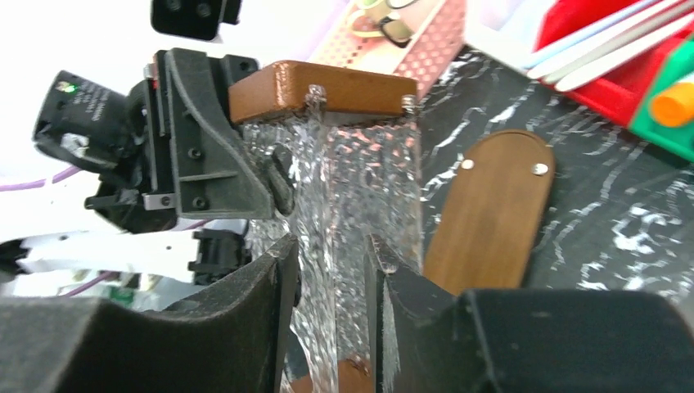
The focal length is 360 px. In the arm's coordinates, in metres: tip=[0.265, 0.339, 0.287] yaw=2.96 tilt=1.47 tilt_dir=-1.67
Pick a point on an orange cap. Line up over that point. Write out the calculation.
Orange cap: pixel (673, 106)
Where the gripper would land: (531, 336)
Gap right in the picture ≈ 0.157 m
Gap up in the picture ≈ 0.124 m
Picture right, in the arm's axes = (cos(yaw), sin(yaw)) = (cos(2.96), sin(2.96)) = (-0.984, 0.181)
Picture up, in the arm's axes = (-sin(yaw), cos(yaw)) = (-0.181, -0.984)
Move = gap right × picture right + gap up × picture up = 0.157 × (-0.984, 0.181) + 0.124 × (-0.181, -0.984) = (-0.177, -0.094) m
Target = tip + move = (0.265, 0.339) + (-0.177, -0.094) = (0.088, 0.245) m
Length of the move = √((-0.177)² + (-0.094)²) = 0.200 m
Lined up to begin with (within 0.02 m)? 0.200 ≥ 0.02, so no
